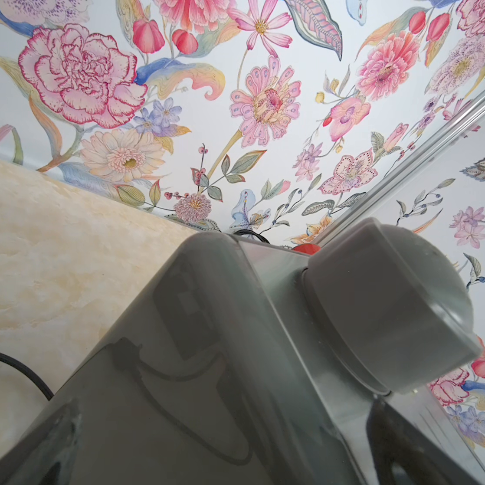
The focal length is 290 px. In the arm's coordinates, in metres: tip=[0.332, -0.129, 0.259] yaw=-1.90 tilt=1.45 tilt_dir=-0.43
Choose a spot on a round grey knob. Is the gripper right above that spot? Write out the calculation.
Round grey knob: pixel (384, 286)
Where the gripper would land: (225, 419)
Gap right in the image ≈ 0.040 m
Gap up in the image ≈ 0.042 m
Image right, in the arm's axes = (cos(yaw), sin(yaw)) = (cos(-1.90), sin(-1.90)) = (-0.323, -0.946)
Image up, in the arm's axes = (-sin(yaw), cos(yaw)) = (0.946, -0.323)
Move = gap right · image right + gap up · image up = 0.040 · (-0.323, -0.946) + 0.042 · (0.946, -0.323) = (0.027, -0.051) m
New position = tip + move = (0.332, -0.129) + (0.027, -0.051) = (0.359, -0.180) m
Length of the move = √(0.027² + (-0.051)²) = 0.058 m
Lined up (within 0.02 m)? 0.058 ≥ 0.02, so no
